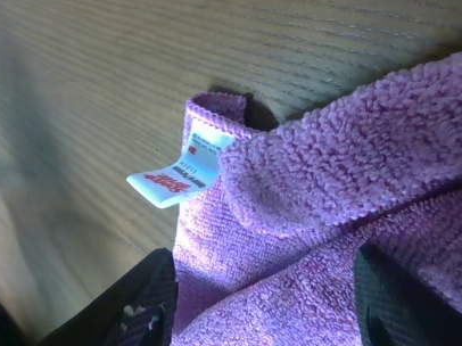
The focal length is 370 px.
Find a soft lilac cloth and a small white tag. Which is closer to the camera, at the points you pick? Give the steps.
Soft lilac cloth: at (389, 173), depth ≈ 9.0 cm
Small white tag: at (172, 184), depth ≈ 12.9 cm
Comparison: 9.0 < 12.9
Answer: soft lilac cloth
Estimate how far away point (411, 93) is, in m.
0.085
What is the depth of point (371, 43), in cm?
10.6
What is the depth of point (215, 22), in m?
0.137
